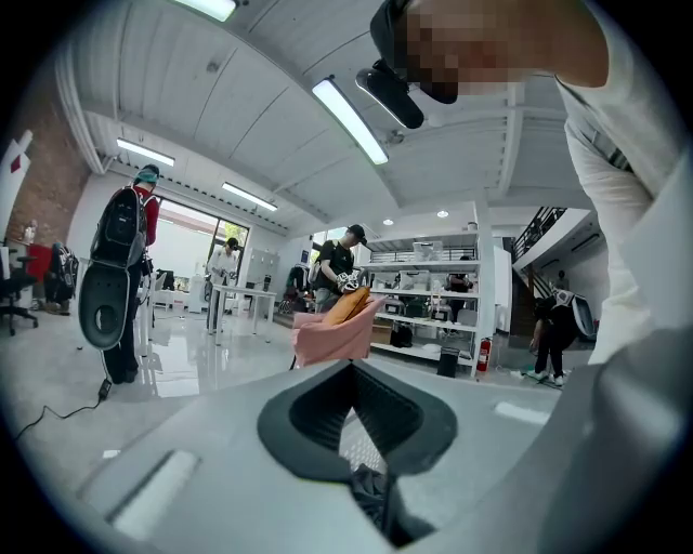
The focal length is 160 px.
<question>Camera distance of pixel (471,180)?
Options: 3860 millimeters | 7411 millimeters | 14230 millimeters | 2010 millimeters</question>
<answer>2010 millimeters</answer>
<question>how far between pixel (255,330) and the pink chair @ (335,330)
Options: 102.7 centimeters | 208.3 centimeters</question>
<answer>208.3 centimeters</answer>
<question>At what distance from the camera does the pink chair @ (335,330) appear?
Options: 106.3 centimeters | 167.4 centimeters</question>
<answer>106.3 centimeters</answer>
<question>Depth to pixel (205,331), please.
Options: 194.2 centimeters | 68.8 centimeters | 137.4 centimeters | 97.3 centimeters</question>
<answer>194.2 centimeters</answer>
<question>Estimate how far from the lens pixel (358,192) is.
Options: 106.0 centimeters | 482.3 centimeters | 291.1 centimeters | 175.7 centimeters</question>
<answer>291.1 centimeters</answer>
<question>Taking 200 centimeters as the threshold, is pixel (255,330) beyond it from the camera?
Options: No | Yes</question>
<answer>Yes</answer>
